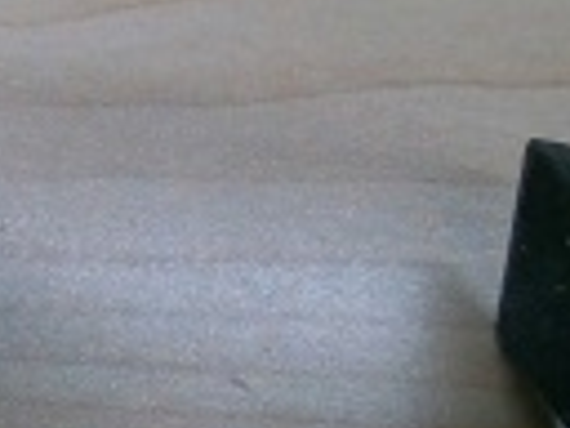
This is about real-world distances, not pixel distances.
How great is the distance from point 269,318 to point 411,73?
0.038m

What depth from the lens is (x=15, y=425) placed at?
0.098 m

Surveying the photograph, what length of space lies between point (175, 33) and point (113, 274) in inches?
1.34

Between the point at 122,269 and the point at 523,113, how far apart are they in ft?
0.175

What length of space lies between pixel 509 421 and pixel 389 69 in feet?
0.147

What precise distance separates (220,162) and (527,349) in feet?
0.128

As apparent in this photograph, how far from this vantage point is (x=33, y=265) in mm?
106

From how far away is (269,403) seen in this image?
10.4cm

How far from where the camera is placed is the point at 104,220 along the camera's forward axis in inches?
4.32

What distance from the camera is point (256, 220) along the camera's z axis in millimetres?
113

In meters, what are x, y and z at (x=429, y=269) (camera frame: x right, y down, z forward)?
(0.016, 0.006, 0.114)

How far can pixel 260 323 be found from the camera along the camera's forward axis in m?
0.107

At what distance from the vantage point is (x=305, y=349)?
0.351 feet

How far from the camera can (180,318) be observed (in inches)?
4.18

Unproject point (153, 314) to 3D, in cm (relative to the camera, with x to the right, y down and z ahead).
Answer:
(-1.5, 1.1, 10.6)

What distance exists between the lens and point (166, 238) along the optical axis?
11.0 centimetres

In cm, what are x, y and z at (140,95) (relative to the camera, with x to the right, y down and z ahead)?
(-1.8, -1.5, 11.8)

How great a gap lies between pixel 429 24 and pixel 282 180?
0.102 ft
